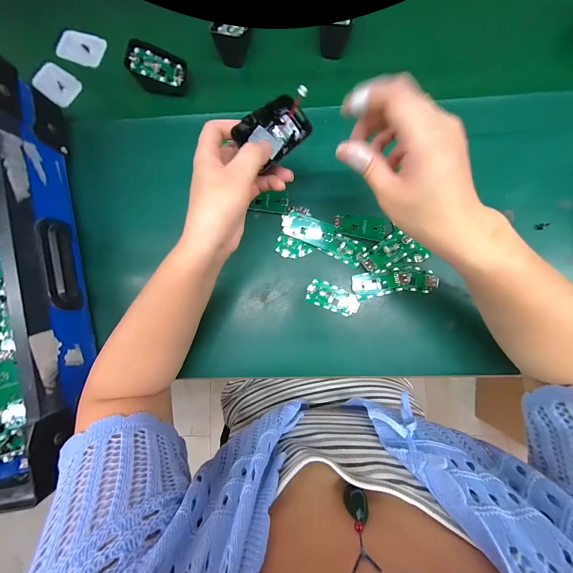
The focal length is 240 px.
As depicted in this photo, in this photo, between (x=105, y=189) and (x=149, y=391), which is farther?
(x=105, y=189)

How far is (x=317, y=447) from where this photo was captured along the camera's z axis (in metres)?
0.220

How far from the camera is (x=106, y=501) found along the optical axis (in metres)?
0.159

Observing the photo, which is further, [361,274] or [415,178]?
[361,274]

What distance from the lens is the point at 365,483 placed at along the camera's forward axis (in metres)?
0.184

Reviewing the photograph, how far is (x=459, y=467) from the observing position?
18.7cm

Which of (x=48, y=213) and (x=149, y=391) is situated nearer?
(x=149, y=391)

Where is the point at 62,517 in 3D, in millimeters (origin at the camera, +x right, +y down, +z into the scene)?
(-145, 149, 155)

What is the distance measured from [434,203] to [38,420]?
38.2 centimetres

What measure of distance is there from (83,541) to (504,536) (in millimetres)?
252

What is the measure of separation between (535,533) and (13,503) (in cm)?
41.0

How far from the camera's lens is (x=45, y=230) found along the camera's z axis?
0.267 meters

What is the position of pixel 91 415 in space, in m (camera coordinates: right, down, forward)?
(-0.180, 0.119, 0.223)

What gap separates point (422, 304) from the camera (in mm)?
294

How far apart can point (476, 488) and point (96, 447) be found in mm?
285

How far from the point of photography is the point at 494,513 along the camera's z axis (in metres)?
0.157

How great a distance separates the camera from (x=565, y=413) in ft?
0.621

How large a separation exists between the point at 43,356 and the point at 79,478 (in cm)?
13.0

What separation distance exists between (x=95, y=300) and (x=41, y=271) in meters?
0.067

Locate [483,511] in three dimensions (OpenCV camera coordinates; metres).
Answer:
(0.129, 0.148, 0.158)

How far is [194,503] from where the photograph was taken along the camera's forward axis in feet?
0.565

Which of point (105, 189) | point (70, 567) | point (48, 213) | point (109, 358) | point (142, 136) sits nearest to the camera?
point (70, 567)

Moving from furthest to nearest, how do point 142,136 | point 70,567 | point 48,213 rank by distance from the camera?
point 142,136
point 48,213
point 70,567
